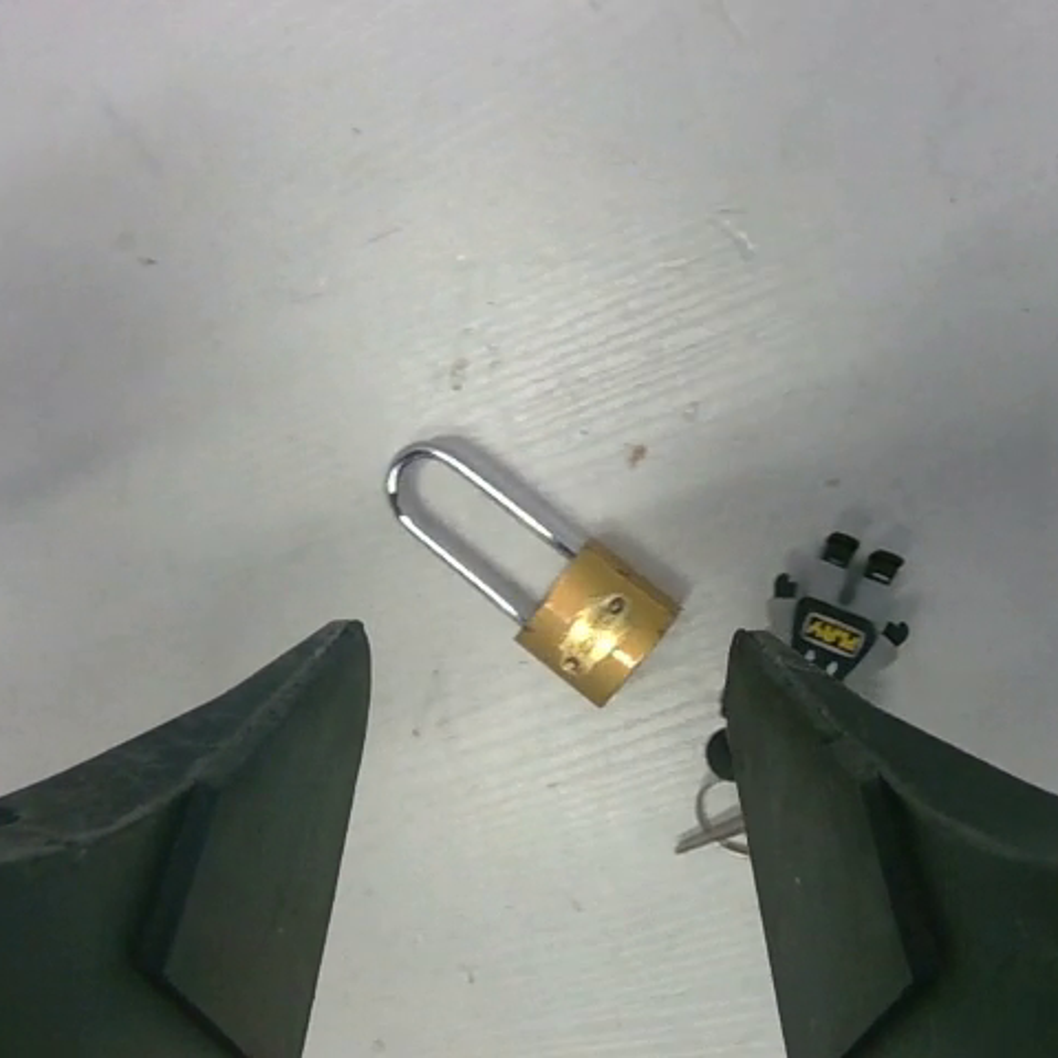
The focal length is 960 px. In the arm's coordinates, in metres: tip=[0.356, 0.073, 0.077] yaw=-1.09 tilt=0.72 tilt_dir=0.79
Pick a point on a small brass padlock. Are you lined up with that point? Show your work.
Small brass padlock: pixel (594, 629)
Spot straight below the gripper: (627, 553)
Error right in the picture ≈ -0.006 m
Error up in the picture ≈ -0.016 m
Picture right, in the arm's axes = (cos(yaw), sin(yaw)) = (cos(-1.09), sin(-1.09)) = (0.462, -0.887)
Picture up, in the arm's axes = (-sin(yaw), cos(yaw)) = (0.887, 0.462)
Move = error right * picture right + error up * picture up = -0.006 * (0.462, -0.887) + (-0.016) * (0.887, 0.462) = (-0.017, -0.002) m
New position = tip + move = (0.356, 0.073) + (-0.017, -0.002) = (0.339, 0.071) m
Distance to move = sqrt((-0.017)^2 + (-0.002)^2) = 0.017 m
Lined up (within 0.02 m)? 0.017 < 0.02, so yes
